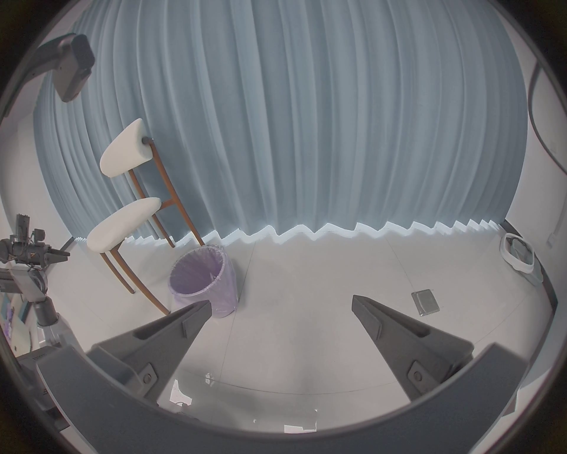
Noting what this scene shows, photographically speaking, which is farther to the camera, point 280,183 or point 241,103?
point 280,183

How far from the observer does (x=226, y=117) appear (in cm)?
56.9

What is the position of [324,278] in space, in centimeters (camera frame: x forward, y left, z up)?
(67.8, -19.7, -23.9)

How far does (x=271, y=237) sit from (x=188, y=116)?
810 millimetres

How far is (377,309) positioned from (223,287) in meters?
0.486

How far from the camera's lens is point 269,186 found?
766mm

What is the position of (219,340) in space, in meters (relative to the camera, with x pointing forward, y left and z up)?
(0.484, 0.246, -0.438)

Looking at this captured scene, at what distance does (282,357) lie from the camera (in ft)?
1.396

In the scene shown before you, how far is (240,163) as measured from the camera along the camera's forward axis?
70.5 centimetres

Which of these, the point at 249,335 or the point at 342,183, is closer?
the point at 249,335

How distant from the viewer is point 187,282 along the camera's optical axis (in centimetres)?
51.8

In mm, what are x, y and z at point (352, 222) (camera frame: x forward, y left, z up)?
(854, -410, 30)

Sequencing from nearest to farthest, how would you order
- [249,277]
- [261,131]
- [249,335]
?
[249,335] → [261,131] → [249,277]

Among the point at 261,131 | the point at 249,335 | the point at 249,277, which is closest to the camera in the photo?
the point at 249,335

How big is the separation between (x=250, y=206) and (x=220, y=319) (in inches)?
23.35

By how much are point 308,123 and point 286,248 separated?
0.648 meters

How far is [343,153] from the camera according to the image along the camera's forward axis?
2.112 feet

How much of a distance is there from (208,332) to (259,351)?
0.751 feet

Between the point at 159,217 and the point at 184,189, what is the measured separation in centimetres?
28.1

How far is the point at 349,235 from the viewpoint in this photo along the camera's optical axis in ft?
2.943

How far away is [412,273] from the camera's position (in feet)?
1.966

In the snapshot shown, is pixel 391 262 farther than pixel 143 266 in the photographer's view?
No

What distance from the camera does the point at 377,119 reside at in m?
0.526
